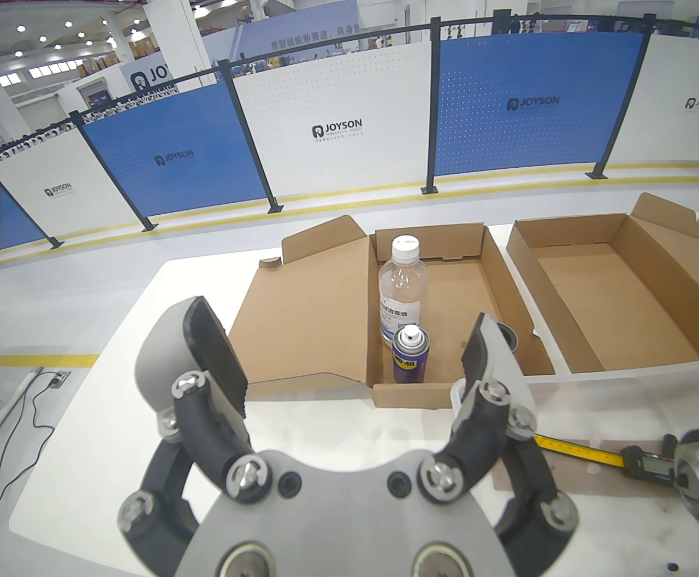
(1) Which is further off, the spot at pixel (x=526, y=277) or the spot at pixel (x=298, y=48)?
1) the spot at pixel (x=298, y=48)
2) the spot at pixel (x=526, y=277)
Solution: 1)
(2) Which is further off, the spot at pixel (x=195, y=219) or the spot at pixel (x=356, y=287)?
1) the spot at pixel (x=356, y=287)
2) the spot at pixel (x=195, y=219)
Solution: 2)
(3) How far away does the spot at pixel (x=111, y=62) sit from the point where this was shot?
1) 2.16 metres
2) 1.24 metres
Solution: 1)
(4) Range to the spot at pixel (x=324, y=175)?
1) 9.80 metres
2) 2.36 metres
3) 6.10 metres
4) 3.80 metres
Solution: 2)
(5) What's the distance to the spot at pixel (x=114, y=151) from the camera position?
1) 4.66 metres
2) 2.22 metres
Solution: 2)
